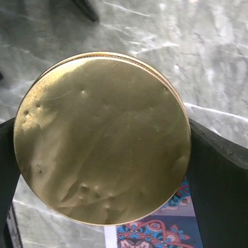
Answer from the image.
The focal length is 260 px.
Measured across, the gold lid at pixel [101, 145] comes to 7.9 centimetres.
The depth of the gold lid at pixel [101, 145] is 11.2 centimetres.
